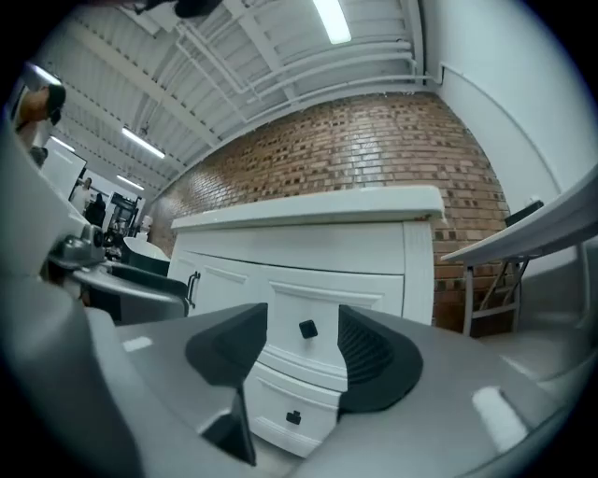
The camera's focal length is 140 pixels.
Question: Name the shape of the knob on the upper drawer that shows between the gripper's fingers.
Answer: Square

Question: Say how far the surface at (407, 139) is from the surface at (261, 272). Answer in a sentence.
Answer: The distance of the surface at (407, 139) from the surface at (261, 272) is about 1115 millimeters.

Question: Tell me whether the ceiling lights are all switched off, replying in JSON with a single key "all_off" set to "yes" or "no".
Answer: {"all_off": "no"}

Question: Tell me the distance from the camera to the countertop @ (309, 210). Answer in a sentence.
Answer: The camera depth at the countertop @ (309, 210) is 270 millimeters.

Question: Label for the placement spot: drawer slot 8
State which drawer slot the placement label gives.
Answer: Drawer slot 8

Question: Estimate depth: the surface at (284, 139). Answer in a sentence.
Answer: Measured from the camera, the surface at (284, 139) is 1177 millimeters away.

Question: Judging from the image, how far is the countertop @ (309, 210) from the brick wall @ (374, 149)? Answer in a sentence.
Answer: The countertop @ (309, 210) and the brick wall @ (374, 149) are 837 millimeters apart.

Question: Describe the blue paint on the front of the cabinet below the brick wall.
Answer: The cabinet front is white, not blue.

